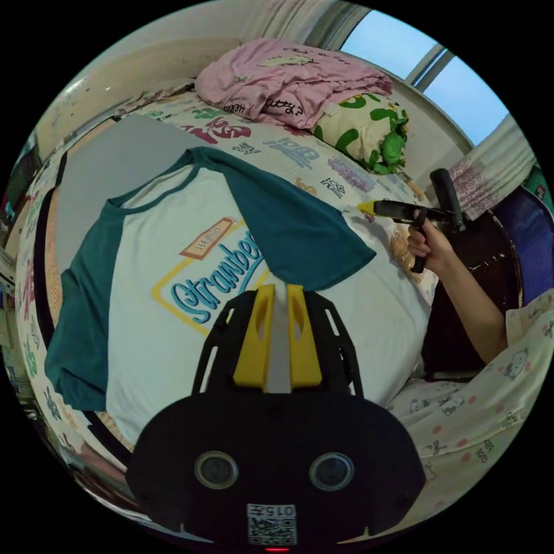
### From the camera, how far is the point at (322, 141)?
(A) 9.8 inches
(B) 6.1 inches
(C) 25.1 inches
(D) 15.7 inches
C

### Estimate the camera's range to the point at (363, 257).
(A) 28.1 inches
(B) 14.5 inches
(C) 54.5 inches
B

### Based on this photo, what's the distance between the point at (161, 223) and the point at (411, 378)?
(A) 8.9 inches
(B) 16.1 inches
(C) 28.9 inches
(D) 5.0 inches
C

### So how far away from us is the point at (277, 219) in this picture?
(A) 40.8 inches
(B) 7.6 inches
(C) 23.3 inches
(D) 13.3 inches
D

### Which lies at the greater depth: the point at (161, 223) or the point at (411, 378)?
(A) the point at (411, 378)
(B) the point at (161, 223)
A

